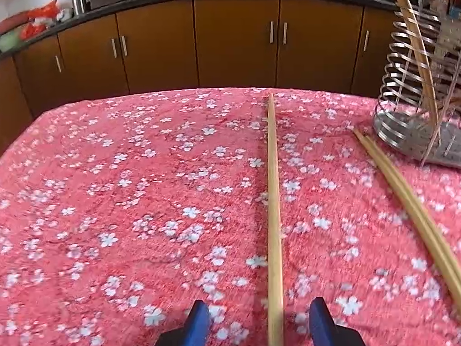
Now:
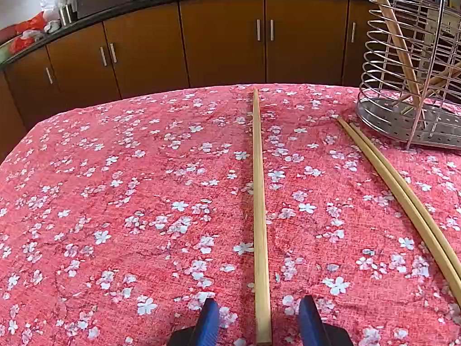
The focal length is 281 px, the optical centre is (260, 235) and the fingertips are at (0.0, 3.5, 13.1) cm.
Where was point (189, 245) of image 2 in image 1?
[200, 255]
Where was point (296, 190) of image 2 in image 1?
[312, 203]
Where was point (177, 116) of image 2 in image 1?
[189, 116]
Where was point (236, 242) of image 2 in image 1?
[249, 255]
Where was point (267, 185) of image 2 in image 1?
[282, 197]
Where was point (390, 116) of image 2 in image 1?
[406, 131]
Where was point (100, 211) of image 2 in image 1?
[107, 212]
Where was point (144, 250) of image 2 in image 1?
[152, 257]
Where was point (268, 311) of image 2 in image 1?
[280, 329]
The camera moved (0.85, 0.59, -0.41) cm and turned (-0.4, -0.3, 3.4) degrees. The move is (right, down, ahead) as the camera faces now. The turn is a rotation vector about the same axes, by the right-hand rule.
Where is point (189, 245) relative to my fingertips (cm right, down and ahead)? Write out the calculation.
In image 1: (200, 255)
Lens distortion: small
With the camera's turn undone = (200, 255) rotated by (0.4, 0.3, -3.4) degrees = (203, 256)
Shift in x = 203 − 189 = 14 px
Pixels from centre = 203 − 260 = -57 px
Depth = (focal length × move right − pixels from centre × move ahead) ÷ shift = (281 × 0.85 − (-57) × (-0.41)) ÷ 14 = (238.85 − 23.37) ÷ 14 = 215.48 ÷ 14 = 15.4 cm
Right of the camera = (x − centre x) × depth ÷ focal length = (189 − 260) × 15.4 ÷ 281 = -3.9 cm
Down from the camera = (y − centre y) × depth ÷ focal length = (245 − 235) × 15.4 ÷ 281 = 0.5 cm
From the fingertips = (right, down, depth) − fingertips = (-3.9, 0.5, 15.4) − (0.0, 3.5, 13.1) = (-3.9, -3.0, 2.3) cm
If I closed now, would that point be between the fingertips? no
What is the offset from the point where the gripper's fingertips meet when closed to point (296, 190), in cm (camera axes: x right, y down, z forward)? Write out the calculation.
In image 1: (312, 203)
Lens distortion: too large to triangulate
Depth by eye ≈ 17.6 cm
Right of the camera = (x − centre x) × depth ÷ focal length = (296 − 260) × 17.6 ÷ 281 = 2.3 cm
Down from the camera = (y − centre y) × depth ÷ focal length = (190 − 235) × 17.6 ÷ 281 = -2.8 cm
From the fingertips = (right, down, depth) − fingertips = (2.3, -2.8, 17.6) − (0.0, 3.5, 13.1) = (2.3, -6.3, 4.5) cm
If I closed now, would that point be between the fingertips? no
